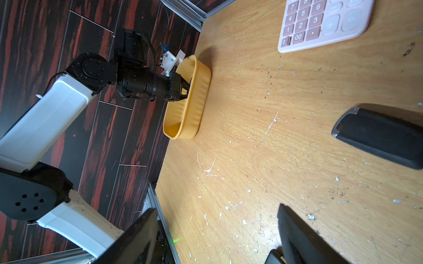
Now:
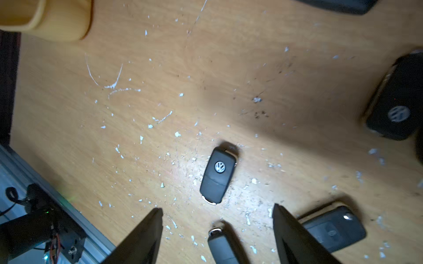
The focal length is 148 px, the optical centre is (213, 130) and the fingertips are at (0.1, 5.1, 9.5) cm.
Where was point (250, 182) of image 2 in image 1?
out of view
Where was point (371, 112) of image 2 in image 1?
out of view
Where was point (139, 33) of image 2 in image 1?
[226, 141]
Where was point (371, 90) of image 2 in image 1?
out of view
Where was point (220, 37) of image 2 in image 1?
[279, 155]
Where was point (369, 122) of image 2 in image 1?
out of view
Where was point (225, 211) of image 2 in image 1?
out of view
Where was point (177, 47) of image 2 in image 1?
[248, 155]
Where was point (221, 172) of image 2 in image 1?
out of view
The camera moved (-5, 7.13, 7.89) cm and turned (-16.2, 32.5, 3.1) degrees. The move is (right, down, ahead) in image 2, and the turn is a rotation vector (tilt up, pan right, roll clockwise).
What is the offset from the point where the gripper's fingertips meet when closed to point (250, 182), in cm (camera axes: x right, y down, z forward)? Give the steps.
In image 1: out of view, so can't triangulate
Depth by eye ≈ 18.2 cm
Right of the camera ≈ 4.5 cm
Down from the camera ≈ 6.0 cm
From the fingertips = (right, down, depth) − fingertips = (4.5, 6.0, 18.2) − (0.1, 5.1, 9.5) = (4.4, 0.9, 8.7) cm
Would the fingertips close on that exact spot? no
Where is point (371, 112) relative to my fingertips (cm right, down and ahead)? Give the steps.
In image 1: out of view, so can't triangulate
Depth by eye ≈ 12.8 cm
Right of the camera = (x − centre x) × depth ÷ focal length = (371 − 213) × 12.8 ÷ 148 = 13.7 cm
Down from the camera = (y − centre y) × depth ÷ focal length = (112 − 130) × 12.8 ÷ 148 = -1.6 cm
From the fingertips = (right, down, depth) − fingertips = (13.7, -1.6, 12.8) − (0.1, 5.1, 9.5) = (13.6, -6.7, 3.3) cm
Would the fingertips close on that exact spot? no
